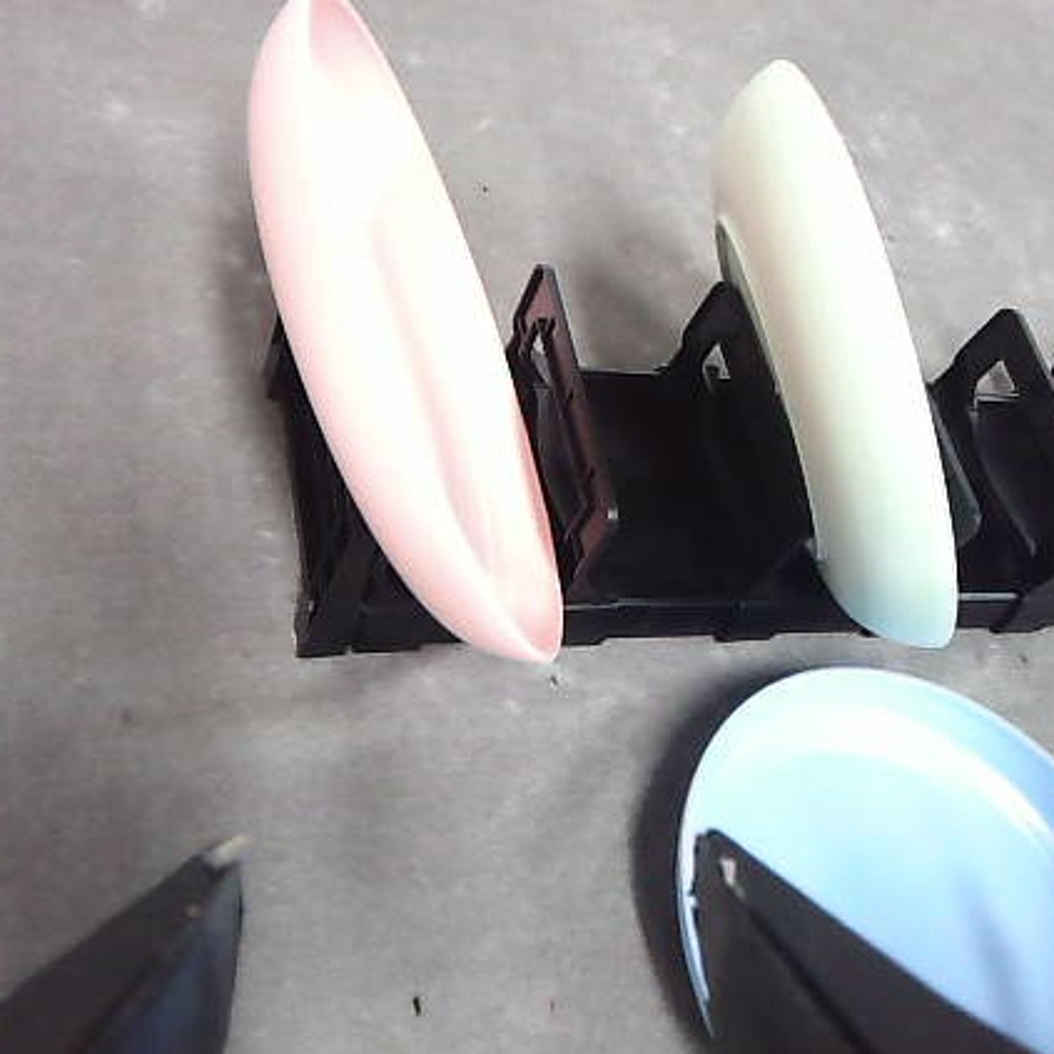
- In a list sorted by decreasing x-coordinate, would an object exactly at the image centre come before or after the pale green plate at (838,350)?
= after
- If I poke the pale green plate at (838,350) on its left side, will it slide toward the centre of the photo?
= no
